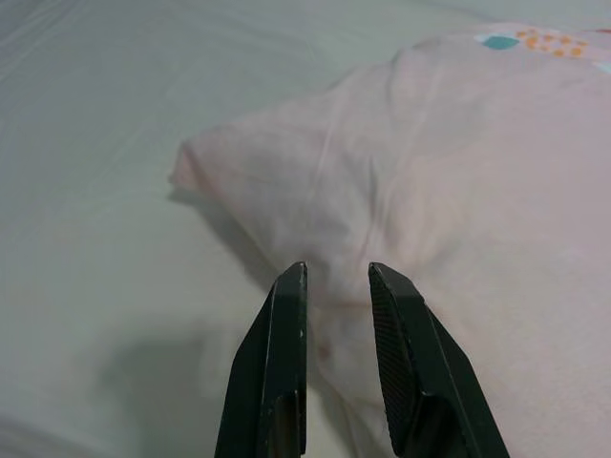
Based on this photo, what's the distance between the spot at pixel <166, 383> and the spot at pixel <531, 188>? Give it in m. 0.266 meters
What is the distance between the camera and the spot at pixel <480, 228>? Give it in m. 0.196 meters
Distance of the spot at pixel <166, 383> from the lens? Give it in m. 0.274 meters
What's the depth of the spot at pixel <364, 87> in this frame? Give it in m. 0.270 meters
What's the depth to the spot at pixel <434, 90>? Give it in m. 0.255 meters
